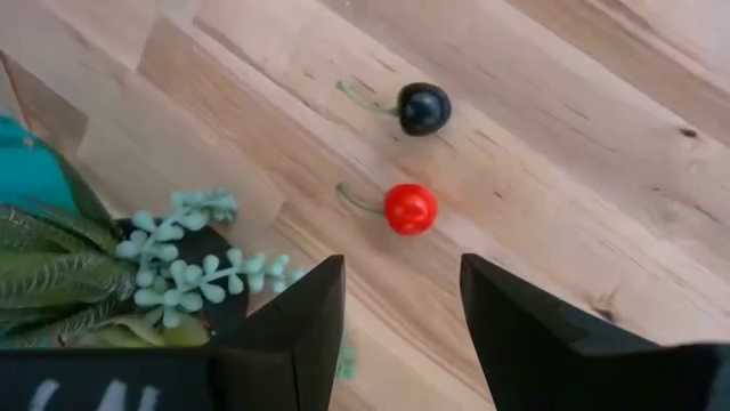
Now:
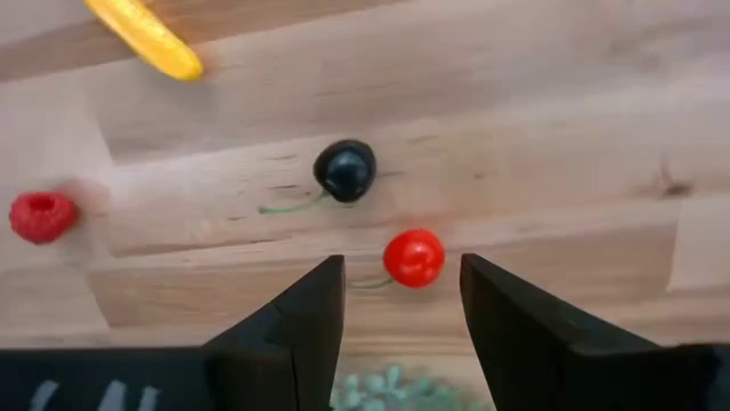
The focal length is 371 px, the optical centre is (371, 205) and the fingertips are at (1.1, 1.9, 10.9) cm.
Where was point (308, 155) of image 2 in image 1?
[402, 78]
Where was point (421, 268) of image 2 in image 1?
[408, 218]
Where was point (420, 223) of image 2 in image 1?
[432, 191]
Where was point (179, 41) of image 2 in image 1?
out of view
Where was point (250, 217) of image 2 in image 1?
[320, 84]
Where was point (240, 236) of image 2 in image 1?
[298, 90]
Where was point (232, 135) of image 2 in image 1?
[364, 16]
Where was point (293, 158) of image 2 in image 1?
[390, 71]
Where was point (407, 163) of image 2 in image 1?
[461, 144]
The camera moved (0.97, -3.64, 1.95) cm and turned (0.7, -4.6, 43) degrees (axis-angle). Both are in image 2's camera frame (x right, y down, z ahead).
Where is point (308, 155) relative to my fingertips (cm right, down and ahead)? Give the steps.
Match in image 1: (402, 78)
Lens distortion: small
With the camera's turn undone = (402, 78) rotated by (-0.7, 4.6, -43) degrees = (336, 85)
Shift in y = 85 - 155 = -70 px
Pixels from centre = 85 - 205 = -120 px
Depth = (focal length * move down - pixels from centre * move ahead) / shift = (371 * (-3.64) - (-120) * 1.95) / (-70) = (-1350.44 - (-234)) / (-70) = -1116.44 / (-70) = 15.9 cm
Right of the camera = (x - centre x) * depth / focal length = (308 - 371) * 15.9 / 371 = -2.7 cm
Down from the camera = (y - centre y) * depth / focal length = (155 - 205) * 15.9 / 371 = -2.1 cm
From the fingertips = (right, down, depth) - fingertips = (-2.7, -2.1, 15.9) - (1.1, 1.9, 10.9) = (-3.8, -4.0, 5.0) cm
Is that point where the fingertips would close? no
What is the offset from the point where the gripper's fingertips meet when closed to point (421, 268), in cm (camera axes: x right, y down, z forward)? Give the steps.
Match in image 1: (408, 218)
Lens distortion: small
With the camera's turn undone = (408, 218) rotated by (-0.7, 4.6, -43) degrees = (436, 182)
Shift in y = 182 - 268 = -86 px
Pixels from centre = 182 - 205 = -23 px
Depth = (focal length * move down - pixels from centre * move ahead) / shift = (371 * (-3.64) - (-23) * 1.95) / (-86) = (-1350.44 - (-44.85)) / (-86) = -1305.59 / (-86) = 15.2 cm
Right of the camera = (x - centre x) * depth / focal length = (421 - 371) * 15.2 / 371 = 2.0 cm
Down from the camera = (y - centre y) * depth / focal length = (268 - 205) * 15.2 / 371 = 2.6 cm
From the fingertips = (right, down, depth) - fingertips = (2.0, 2.6, 15.2) - (1.1, 1.9, 10.9) = (0.9, 0.7, 4.3) cm
Is that point where the fingertips would close? no
